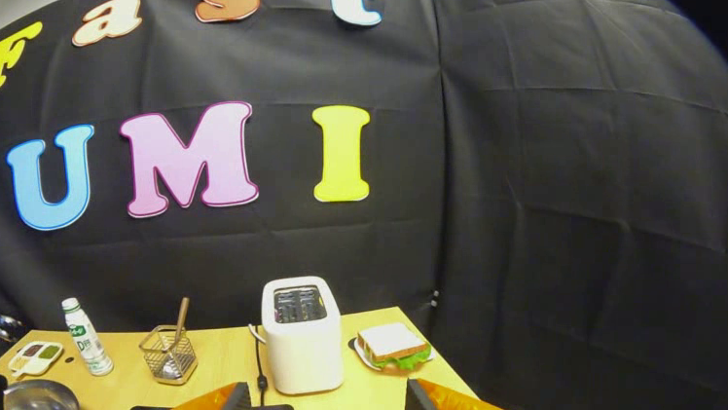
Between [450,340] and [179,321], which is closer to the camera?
[179,321]

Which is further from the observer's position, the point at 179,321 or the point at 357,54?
the point at 357,54

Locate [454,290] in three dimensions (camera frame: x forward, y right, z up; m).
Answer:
(1.147, 0.360, -0.366)

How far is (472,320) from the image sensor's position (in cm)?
106.7

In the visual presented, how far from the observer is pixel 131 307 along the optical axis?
69.7 cm

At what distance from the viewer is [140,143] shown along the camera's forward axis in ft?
2.292

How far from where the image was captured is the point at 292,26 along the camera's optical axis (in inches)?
34.44

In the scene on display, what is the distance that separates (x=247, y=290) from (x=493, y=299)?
833mm

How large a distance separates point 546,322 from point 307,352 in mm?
794

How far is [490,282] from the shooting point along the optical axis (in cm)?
102.1

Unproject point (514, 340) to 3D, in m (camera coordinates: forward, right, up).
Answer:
(0.900, 0.542, -0.499)

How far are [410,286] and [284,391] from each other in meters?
0.743

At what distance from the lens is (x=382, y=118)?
1033 mm

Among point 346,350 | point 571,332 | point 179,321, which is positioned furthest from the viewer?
point 571,332

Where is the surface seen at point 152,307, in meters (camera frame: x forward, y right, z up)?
(0.727, -0.627, -0.328)

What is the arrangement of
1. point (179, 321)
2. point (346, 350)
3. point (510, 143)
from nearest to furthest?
1. point (179, 321)
2. point (346, 350)
3. point (510, 143)

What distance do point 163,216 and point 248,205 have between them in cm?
25.1

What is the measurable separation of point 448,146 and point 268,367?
102.1cm

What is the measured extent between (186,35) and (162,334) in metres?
0.970

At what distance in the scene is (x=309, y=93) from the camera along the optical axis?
0.914m

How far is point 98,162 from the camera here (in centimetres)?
64.1

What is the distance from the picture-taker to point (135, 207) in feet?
2.306

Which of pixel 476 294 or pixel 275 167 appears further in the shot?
pixel 476 294
